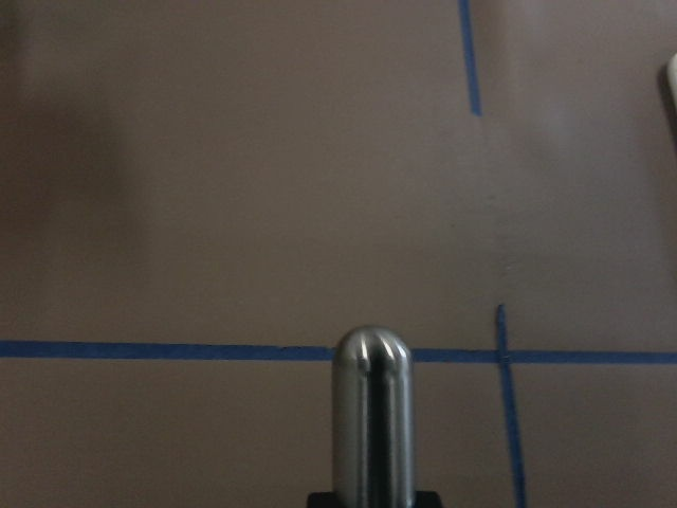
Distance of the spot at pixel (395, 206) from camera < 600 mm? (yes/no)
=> yes
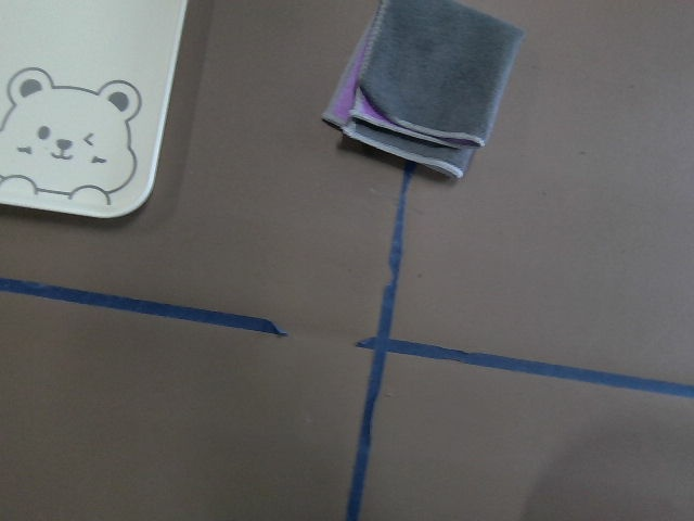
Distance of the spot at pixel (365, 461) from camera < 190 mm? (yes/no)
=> no
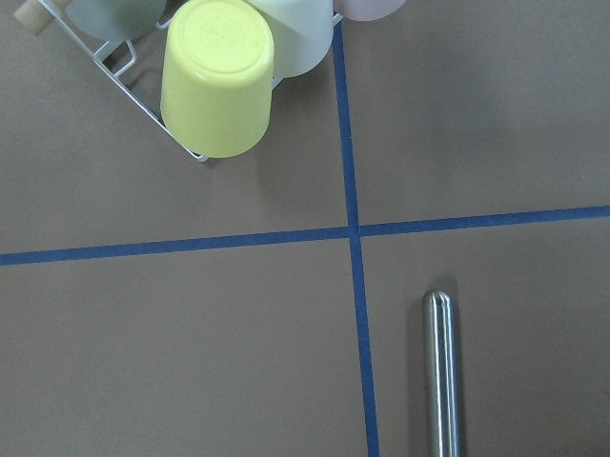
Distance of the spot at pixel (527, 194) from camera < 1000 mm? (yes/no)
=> yes
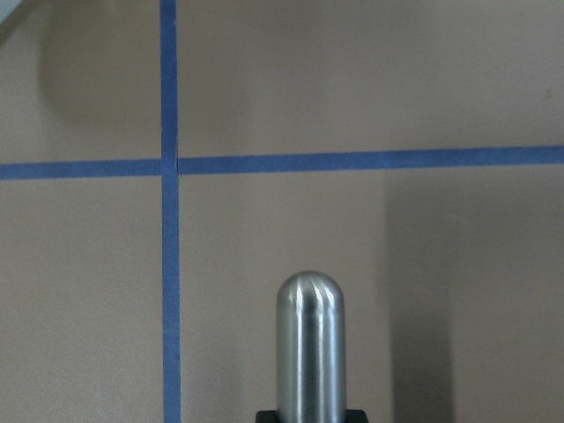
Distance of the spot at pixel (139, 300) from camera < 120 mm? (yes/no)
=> no
